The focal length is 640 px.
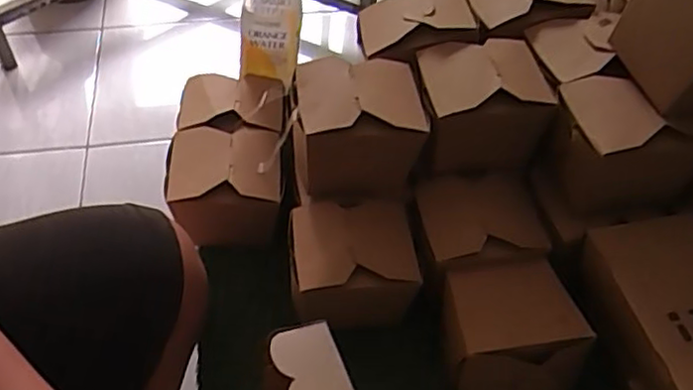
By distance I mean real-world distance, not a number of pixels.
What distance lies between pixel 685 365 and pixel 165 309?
364 mm

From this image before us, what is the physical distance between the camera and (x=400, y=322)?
21.84 inches

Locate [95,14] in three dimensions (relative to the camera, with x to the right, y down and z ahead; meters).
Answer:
(-0.614, -0.442, 1.548)

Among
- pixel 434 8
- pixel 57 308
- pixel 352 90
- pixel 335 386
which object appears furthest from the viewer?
pixel 434 8

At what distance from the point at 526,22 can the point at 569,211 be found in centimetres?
17.2

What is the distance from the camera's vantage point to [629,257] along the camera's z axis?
503mm

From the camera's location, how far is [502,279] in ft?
1.719

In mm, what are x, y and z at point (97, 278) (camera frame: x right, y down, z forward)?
(-180, 60, 457)

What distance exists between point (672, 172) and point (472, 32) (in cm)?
19.4

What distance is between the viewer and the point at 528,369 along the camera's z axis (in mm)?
488

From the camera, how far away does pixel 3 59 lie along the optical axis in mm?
1433

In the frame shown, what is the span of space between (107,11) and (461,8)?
1.279 m

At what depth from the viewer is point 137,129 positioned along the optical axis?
4.213 feet

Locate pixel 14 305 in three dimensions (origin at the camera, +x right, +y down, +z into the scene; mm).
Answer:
(-235, 78, 445)

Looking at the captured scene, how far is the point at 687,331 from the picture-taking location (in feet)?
1.515

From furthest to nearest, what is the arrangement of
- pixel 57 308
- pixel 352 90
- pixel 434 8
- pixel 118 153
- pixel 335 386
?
pixel 118 153, pixel 434 8, pixel 352 90, pixel 57 308, pixel 335 386

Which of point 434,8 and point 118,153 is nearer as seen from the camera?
point 434,8

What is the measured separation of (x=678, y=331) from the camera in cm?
46.2

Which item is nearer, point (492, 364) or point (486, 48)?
point (492, 364)

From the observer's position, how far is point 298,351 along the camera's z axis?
1.062 ft

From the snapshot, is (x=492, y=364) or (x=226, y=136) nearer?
(x=492, y=364)

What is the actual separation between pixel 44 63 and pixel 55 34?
3.29 inches

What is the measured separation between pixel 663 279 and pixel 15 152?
1.221 m
